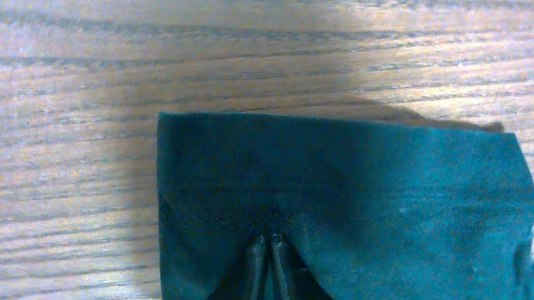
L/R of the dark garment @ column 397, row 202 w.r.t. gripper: Right.
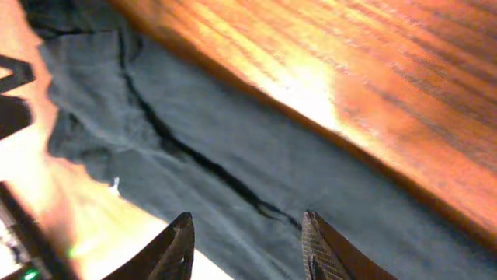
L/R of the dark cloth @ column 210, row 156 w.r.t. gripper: Left.
